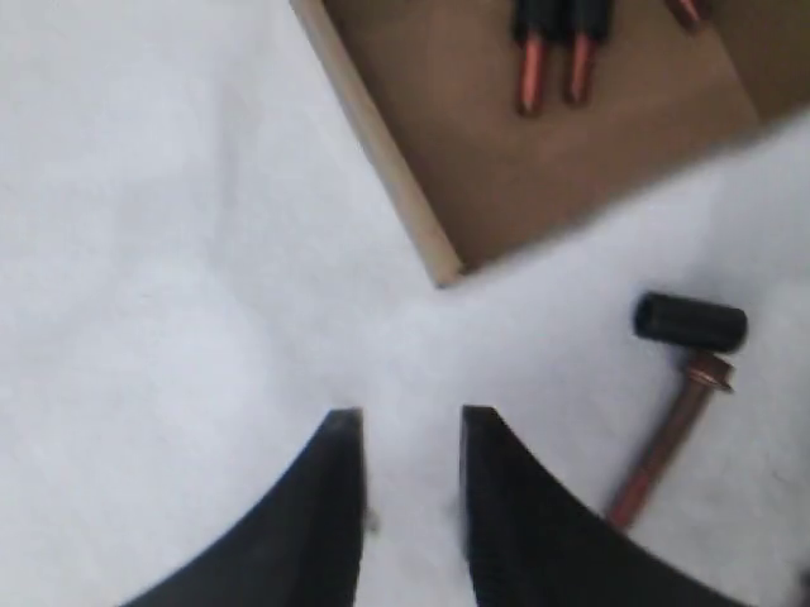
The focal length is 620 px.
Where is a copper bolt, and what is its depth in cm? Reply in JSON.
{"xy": [529, 94], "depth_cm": 25.1}
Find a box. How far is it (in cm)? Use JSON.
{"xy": [485, 180], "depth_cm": 24.8}
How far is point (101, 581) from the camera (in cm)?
22.3
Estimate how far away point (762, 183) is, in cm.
25.1
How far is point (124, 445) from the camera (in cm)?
23.1
